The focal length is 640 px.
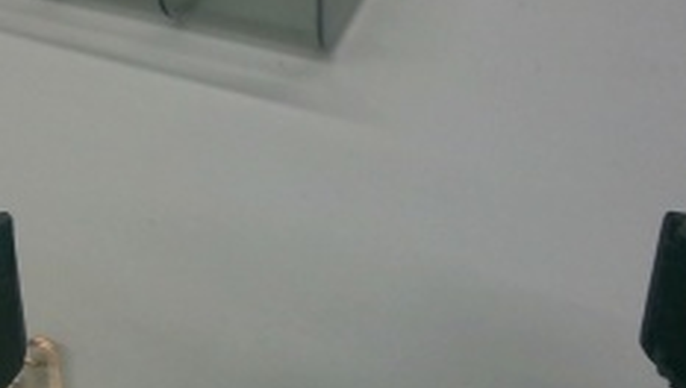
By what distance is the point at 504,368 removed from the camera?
0.521 feet

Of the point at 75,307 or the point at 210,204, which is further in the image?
the point at 210,204

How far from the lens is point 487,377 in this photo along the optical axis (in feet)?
0.516

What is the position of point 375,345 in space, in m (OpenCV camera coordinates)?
(0.008, 0.038, 0.161)

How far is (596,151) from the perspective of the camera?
0.202 meters

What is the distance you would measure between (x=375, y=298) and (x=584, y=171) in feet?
0.249

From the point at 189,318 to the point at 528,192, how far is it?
103 millimetres

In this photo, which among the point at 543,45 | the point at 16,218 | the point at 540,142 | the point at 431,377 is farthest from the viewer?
the point at 543,45

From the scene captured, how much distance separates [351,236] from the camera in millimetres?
181

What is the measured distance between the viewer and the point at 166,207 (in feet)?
0.612

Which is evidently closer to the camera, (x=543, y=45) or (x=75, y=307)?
(x=75, y=307)

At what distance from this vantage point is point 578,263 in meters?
0.178

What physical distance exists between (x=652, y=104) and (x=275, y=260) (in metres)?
0.131

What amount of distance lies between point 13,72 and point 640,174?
213 millimetres

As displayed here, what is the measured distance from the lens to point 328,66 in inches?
8.87

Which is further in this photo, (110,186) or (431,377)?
(110,186)

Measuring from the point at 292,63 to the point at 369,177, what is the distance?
58 millimetres

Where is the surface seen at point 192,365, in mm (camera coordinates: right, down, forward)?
(-38, 43, 156)

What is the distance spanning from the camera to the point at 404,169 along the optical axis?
19.7cm

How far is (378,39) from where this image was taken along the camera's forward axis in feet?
0.769

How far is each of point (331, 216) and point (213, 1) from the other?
0.098 m

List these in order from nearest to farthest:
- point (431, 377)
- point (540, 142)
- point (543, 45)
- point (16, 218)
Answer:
point (431, 377) < point (16, 218) < point (540, 142) < point (543, 45)

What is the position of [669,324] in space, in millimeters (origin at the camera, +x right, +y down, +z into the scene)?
(43, 17, 89)
